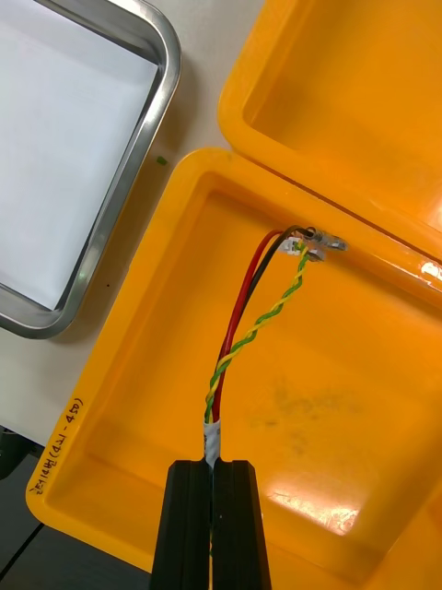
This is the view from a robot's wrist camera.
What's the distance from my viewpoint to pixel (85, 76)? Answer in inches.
10.7 in
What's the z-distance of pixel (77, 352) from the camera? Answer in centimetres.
32.1 cm
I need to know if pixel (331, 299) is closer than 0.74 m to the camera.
Yes
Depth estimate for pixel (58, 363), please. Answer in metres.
0.324 m
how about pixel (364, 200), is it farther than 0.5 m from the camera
No
